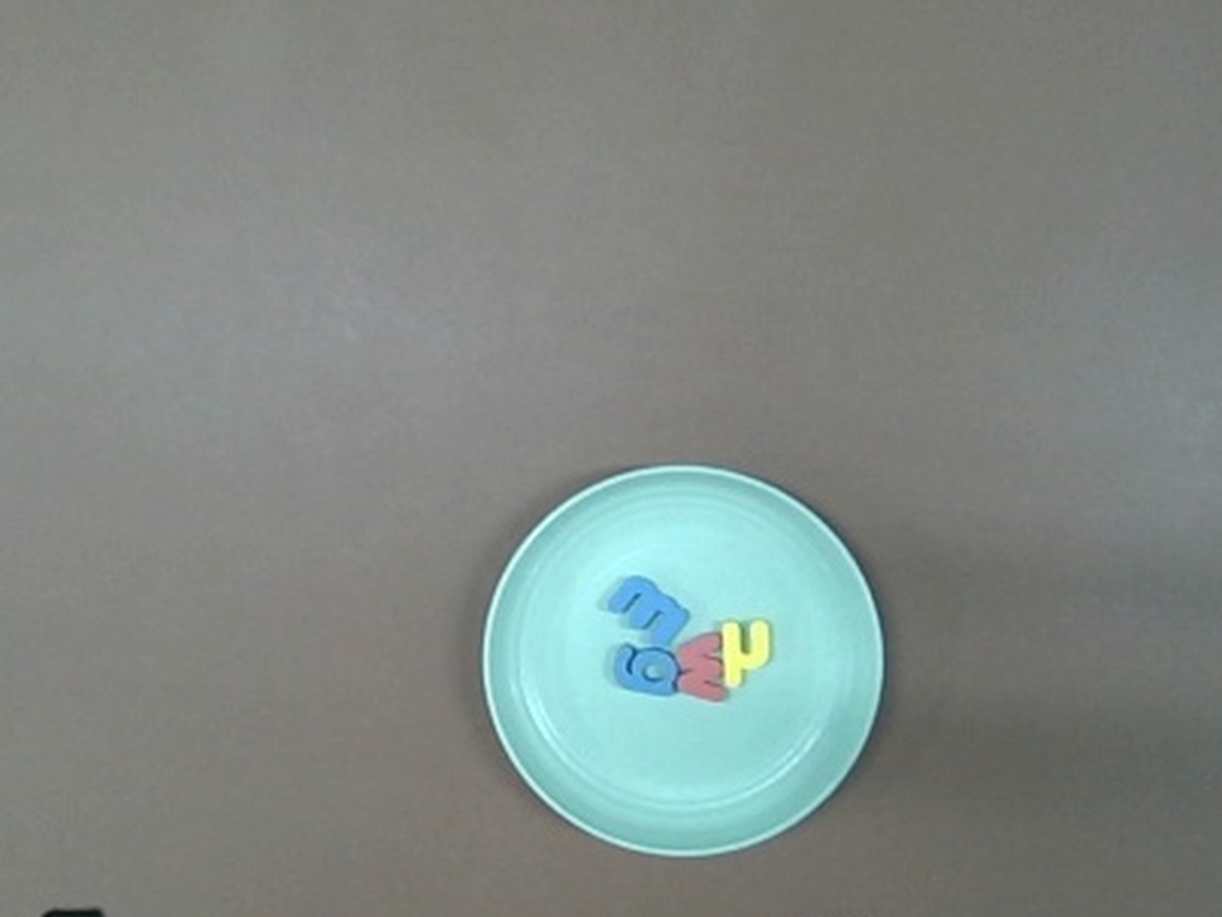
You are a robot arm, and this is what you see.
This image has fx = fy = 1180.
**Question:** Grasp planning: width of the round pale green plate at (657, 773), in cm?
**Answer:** 19.9 cm.

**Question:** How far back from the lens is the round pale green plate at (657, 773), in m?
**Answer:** 0.615 m.

